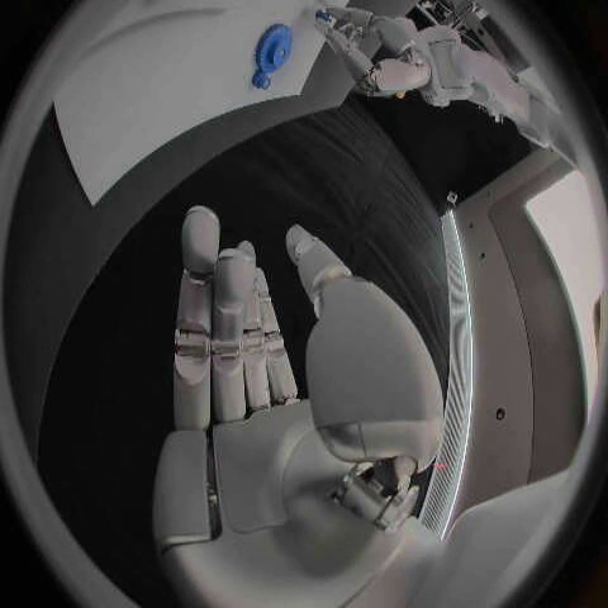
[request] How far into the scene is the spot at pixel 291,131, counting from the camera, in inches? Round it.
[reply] Maybe 36 inches.
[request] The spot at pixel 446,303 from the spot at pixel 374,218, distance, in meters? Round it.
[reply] Roughly 1.26 meters in a straight line.
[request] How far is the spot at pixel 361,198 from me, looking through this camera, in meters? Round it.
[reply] Estimated at 1.07 meters.
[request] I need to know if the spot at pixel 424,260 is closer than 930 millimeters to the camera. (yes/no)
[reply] no
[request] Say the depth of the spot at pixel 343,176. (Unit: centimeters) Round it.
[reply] That's 104 centimeters.
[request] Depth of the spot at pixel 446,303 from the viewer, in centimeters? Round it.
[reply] I'd say 146 centimeters.
